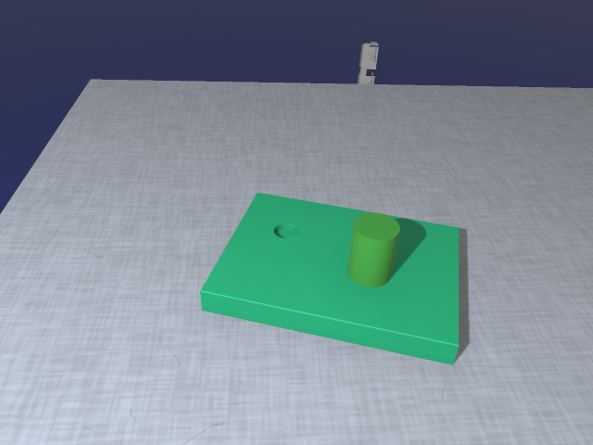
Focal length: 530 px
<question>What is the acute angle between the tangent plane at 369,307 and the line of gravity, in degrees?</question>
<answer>90°.</answer>
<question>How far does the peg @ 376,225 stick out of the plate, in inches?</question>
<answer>1.9 inches.</answer>
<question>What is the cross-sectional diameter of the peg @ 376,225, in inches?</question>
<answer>1.5 inches.</answer>
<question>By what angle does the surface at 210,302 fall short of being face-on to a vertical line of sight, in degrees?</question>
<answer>90°.</answer>
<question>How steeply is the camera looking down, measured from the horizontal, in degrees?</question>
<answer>36°.</answer>
